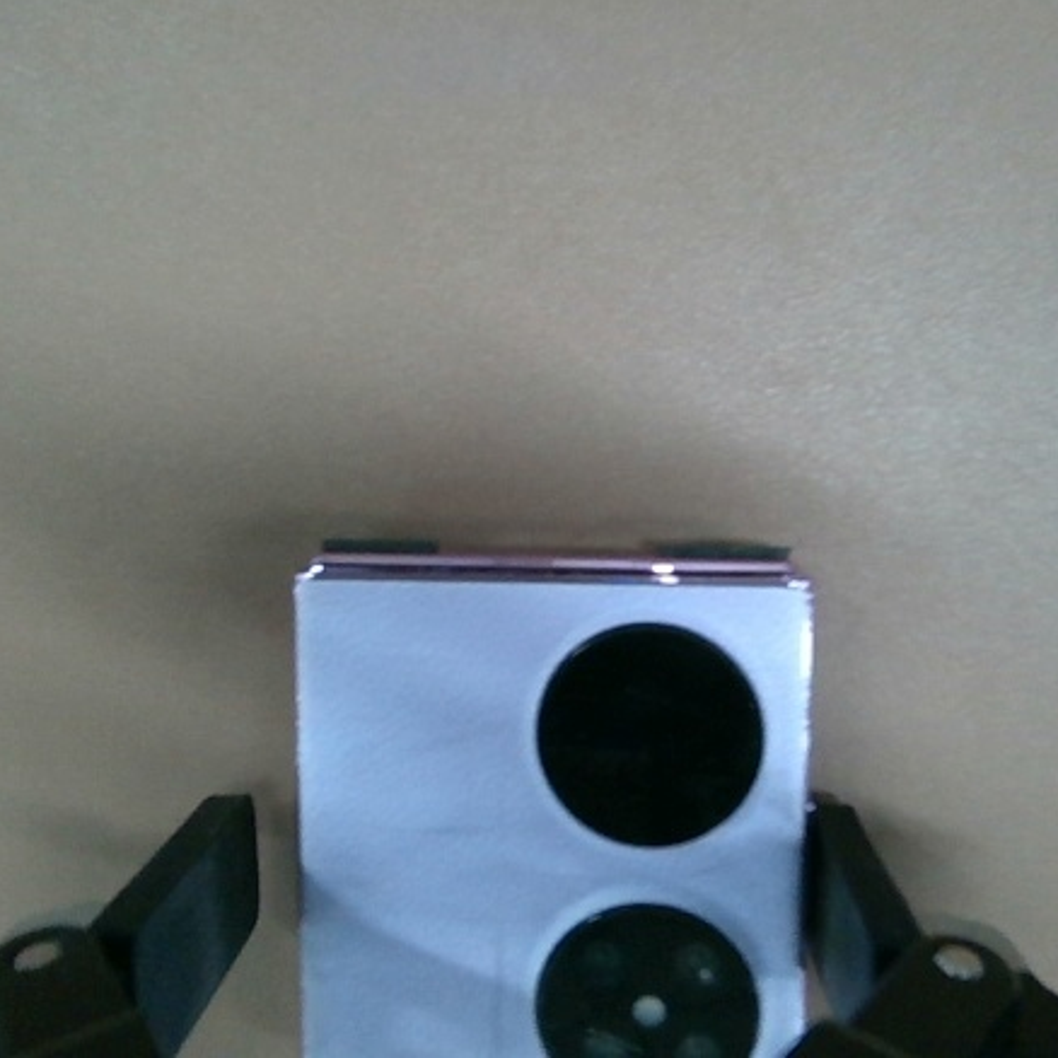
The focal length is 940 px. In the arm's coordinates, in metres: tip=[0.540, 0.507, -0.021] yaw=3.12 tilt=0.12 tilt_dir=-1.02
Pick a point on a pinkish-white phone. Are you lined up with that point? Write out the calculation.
Pinkish-white phone: pixel (549, 805)
Spot straight below the gripper: (538, 822)
Offset right in the picture ≈ 0.006 m
Offset up in the picture ≈ 0.014 m
Picture right, in the arm's axes = (cos(yaw), sin(yaw)) = (cos(3.12), sin(3.12)) = (-1.000, 0.022)
Picture up, in the arm's axes = (-sin(yaw), cos(yaw)) = (-0.022, -1.000)
Move = offset right × picture right + offset up × picture up = 0.006 × (-1.000, 0.022) + 0.014 × (-0.022, -1.000) = (-0.006, -0.014) m
New position = tip + move = (0.540, 0.507) + (-0.006, -0.014) = (0.534, 0.493) m
Length of the move = √((-0.006)² + (-0.014)²) = 0.015 m
Lined up (within 0.02 m)? 0.015 < 0.02, so yes
